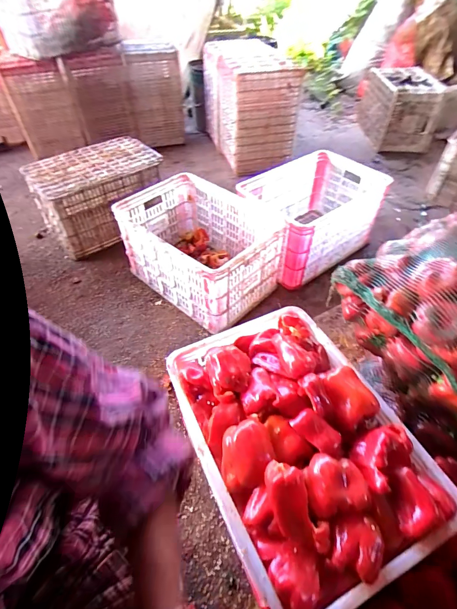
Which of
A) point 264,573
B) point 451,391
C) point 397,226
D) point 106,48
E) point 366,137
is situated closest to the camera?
point 264,573

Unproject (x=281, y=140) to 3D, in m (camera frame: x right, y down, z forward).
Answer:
(0.281, -0.868, 1.803)

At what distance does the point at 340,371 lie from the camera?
0.675m

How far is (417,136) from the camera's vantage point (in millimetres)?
2004

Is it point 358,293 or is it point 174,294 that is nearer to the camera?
point 358,293

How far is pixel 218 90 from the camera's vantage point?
185.6 centimetres

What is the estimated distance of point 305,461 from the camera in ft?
2.021

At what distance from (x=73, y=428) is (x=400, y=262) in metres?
0.755

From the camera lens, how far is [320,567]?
504mm

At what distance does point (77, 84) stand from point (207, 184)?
135.1cm

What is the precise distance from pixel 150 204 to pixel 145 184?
16.7 cm

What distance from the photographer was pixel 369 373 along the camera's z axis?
0.891 metres

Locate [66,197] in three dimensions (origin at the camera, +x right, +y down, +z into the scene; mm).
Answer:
(-621, -408, 1300)

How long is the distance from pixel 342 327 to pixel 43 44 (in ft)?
6.786

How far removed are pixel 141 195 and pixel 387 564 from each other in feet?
4.039

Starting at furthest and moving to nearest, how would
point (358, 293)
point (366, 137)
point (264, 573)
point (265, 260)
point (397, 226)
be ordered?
point (366, 137)
point (397, 226)
point (265, 260)
point (358, 293)
point (264, 573)

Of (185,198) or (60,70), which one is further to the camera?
(60,70)

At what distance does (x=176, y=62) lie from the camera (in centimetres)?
187.7

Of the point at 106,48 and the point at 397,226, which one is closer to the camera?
the point at 397,226

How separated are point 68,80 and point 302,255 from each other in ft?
5.953

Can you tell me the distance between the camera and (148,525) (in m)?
0.299

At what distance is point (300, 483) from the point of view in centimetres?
51.5

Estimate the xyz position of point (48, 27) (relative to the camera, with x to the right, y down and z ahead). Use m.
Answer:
(-0.909, -1.397, 1.715)
